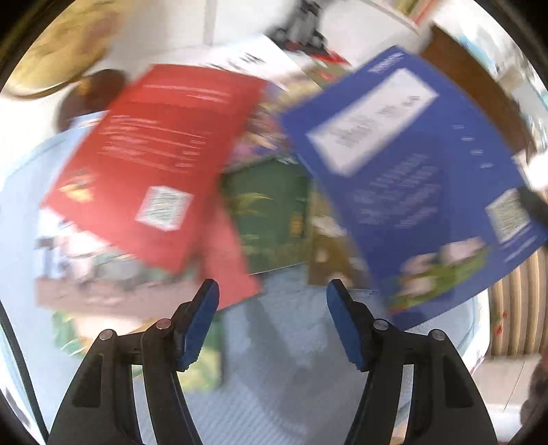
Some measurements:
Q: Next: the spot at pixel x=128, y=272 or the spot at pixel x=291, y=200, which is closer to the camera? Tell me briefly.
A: The spot at pixel x=128, y=272, it seems.
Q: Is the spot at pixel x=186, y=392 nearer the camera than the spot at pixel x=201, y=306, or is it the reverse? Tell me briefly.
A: Looks like the spot at pixel x=201, y=306.
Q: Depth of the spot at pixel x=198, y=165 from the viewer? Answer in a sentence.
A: It's roughly 0.159 m from the lens.
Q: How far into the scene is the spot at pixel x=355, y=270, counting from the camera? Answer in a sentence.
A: The spot at pixel x=355, y=270 sits about 0.177 m away.
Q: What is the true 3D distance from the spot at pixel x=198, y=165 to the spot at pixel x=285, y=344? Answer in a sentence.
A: They're about 0.165 m apart.
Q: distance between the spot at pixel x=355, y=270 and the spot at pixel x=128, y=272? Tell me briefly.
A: Straight line: 0.189 m.
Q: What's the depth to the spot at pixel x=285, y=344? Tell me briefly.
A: Estimated at 0.157 m.
